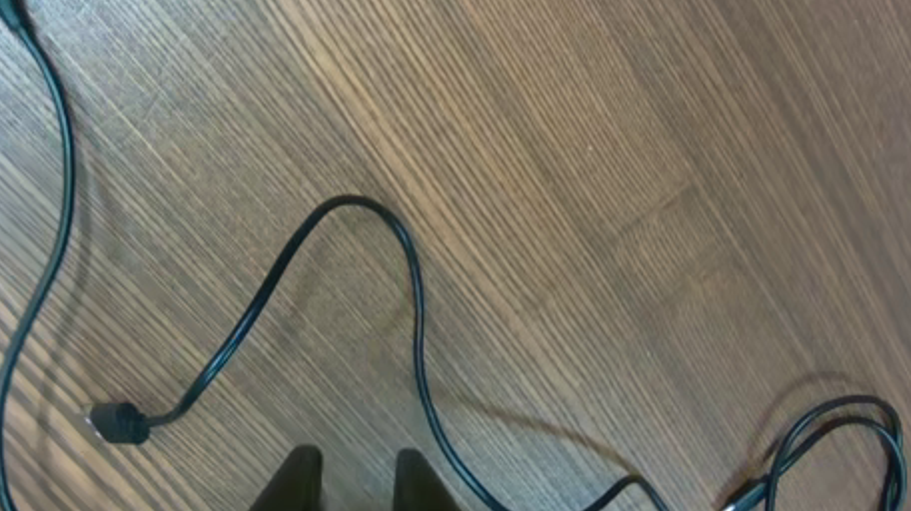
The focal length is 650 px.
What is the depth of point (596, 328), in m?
0.26
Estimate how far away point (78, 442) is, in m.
0.22
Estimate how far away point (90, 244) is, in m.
0.21
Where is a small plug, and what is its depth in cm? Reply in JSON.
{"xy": [120, 424], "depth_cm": 21.9}
